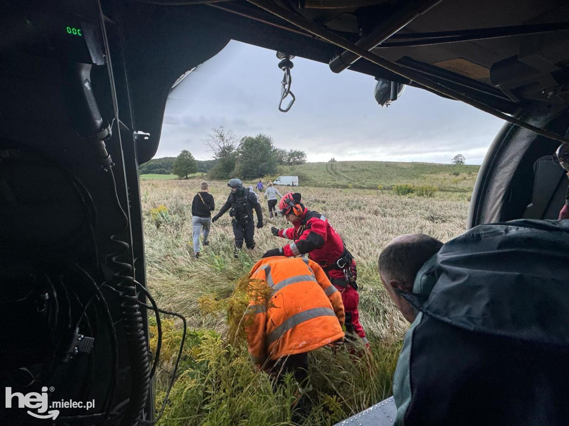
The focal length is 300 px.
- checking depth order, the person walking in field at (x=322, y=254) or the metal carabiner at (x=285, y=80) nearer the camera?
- the metal carabiner
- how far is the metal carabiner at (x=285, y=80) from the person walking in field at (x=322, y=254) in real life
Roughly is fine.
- 6 ft
